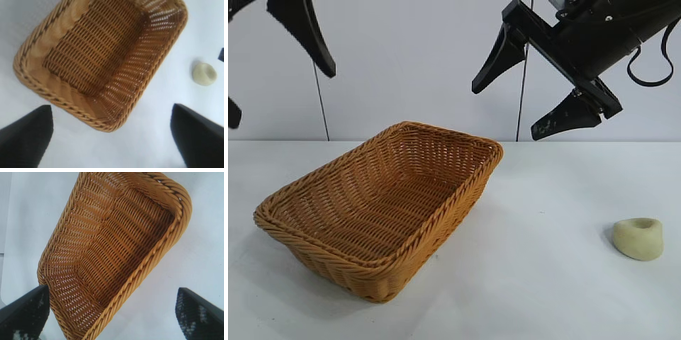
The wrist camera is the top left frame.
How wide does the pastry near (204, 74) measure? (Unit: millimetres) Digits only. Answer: 61
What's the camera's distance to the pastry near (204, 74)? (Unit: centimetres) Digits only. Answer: 47.3
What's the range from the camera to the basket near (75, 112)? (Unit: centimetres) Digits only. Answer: 25.2
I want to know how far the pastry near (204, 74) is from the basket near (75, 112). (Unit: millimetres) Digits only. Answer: 368
